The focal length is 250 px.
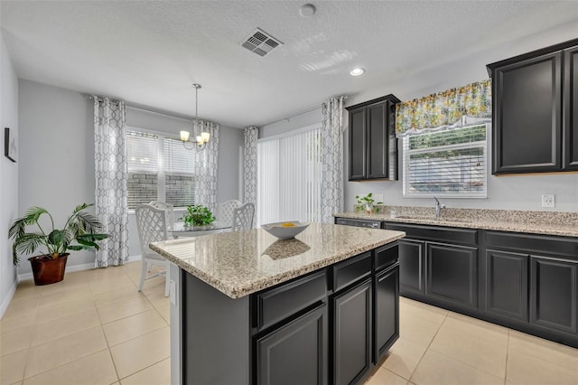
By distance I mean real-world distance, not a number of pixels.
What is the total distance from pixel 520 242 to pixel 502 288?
450 mm

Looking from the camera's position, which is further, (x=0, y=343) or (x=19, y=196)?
(x=19, y=196)

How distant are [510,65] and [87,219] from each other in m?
5.55

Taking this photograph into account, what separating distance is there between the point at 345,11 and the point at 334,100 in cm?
194

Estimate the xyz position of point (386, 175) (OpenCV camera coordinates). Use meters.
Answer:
(1.29, -0.22, 3.35)

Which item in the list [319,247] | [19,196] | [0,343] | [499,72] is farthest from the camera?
[19,196]

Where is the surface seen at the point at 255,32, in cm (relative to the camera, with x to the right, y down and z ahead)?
(-33, -155, 246)

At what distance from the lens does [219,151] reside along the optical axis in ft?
18.8

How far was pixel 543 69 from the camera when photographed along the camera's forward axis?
7.31 ft

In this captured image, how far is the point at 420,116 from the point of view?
3.18 metres

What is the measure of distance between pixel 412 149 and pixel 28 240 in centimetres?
510

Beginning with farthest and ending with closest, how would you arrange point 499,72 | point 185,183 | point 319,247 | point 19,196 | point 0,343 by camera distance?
point 185,183
point 19,196
point 499,72
point 0,343
point 319,247

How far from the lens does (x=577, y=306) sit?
193 centimetres

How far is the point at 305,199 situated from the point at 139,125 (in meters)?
3.36

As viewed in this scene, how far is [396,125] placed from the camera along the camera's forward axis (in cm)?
338

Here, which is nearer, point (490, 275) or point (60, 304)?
point (490, 275)

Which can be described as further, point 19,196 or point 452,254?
point 19,196

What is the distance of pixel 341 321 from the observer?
1354 millimetres

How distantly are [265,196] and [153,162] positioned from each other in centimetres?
236

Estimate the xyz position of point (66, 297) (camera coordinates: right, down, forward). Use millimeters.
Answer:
(-2607, 1232, 2949)

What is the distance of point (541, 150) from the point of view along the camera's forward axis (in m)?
2.24

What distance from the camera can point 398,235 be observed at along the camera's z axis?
6.05ft

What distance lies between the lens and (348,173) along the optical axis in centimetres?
392
